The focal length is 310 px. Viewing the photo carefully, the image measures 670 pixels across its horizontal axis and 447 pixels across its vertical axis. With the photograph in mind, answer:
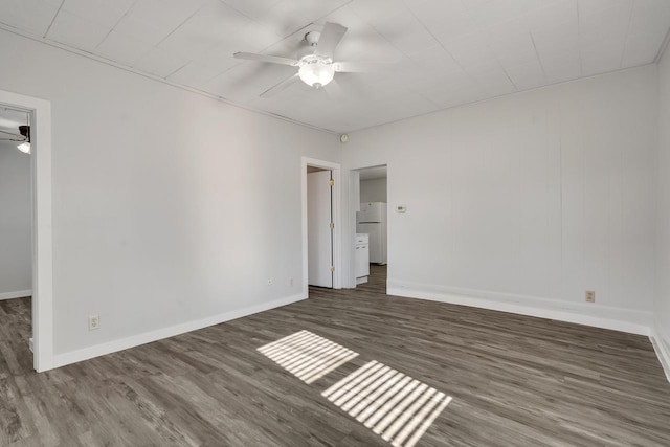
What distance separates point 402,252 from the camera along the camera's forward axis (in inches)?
192

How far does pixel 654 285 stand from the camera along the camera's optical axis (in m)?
3.07

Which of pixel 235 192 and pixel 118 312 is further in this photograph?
pixel 235 192

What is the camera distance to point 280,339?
10.3 ft

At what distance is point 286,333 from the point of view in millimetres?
3334

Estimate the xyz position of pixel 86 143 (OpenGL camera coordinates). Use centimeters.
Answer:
(-219, 70, -275)

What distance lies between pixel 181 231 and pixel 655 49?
16.0 feet

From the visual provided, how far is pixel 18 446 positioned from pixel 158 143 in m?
2.54

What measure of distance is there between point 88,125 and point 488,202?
4.43 m

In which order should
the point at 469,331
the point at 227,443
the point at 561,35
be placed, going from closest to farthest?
the point at 227,443
the point at 561,35
the point at 469,331

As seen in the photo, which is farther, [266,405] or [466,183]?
[466,183]

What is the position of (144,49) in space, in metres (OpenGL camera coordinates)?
(-1.64, 1.50, -2.70)

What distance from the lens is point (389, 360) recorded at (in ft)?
8.63

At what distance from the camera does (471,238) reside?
4.22 m

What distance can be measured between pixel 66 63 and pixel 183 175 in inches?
50.9

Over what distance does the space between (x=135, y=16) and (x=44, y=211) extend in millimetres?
1695

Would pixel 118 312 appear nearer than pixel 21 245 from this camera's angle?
Yes

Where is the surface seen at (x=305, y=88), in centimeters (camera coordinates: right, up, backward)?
(-33, 152, -352)

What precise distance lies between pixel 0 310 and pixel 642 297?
25.3 ft

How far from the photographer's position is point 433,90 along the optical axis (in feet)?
12.1

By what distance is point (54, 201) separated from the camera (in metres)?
2.59

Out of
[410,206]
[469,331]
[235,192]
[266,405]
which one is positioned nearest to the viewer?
[266,405]

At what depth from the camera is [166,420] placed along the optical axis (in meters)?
1.87
